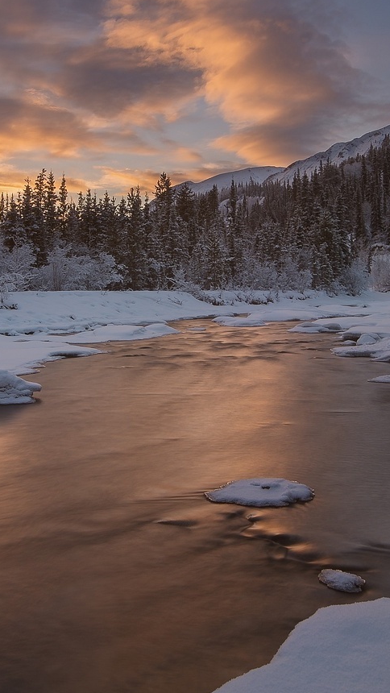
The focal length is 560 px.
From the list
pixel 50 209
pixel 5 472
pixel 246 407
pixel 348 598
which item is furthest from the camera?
pixel 50 209

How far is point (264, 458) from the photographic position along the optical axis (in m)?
9.71

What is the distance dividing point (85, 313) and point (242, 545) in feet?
88.6

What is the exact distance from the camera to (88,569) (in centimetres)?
597

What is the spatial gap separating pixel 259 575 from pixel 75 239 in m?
59.7

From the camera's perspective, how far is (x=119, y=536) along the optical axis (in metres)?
6.72

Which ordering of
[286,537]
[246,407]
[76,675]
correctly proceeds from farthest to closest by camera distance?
[246,407] → [286,537] → [76,675]

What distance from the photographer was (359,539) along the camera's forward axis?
20.9 ft

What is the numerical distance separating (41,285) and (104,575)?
128ft

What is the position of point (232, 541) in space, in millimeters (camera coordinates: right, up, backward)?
(418, -2095, -6523)

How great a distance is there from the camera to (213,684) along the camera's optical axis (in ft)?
13.5

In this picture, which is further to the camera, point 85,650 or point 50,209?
point 50,209

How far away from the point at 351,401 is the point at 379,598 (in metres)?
9.31

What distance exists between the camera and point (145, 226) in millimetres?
62831

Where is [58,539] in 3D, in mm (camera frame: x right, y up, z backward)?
(-1511, -2105, -6692)

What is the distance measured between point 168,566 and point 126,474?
305 centimetres

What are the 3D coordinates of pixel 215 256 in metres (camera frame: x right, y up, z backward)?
(2.33, 10.28, -63.27)

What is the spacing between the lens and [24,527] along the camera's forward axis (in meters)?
7.09

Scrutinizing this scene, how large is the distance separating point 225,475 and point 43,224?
54.5 metres

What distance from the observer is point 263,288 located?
6382 cm

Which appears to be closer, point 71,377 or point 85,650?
point 85,650

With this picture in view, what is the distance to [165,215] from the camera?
215ft

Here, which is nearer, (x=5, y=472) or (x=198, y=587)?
(x=198, y=587)
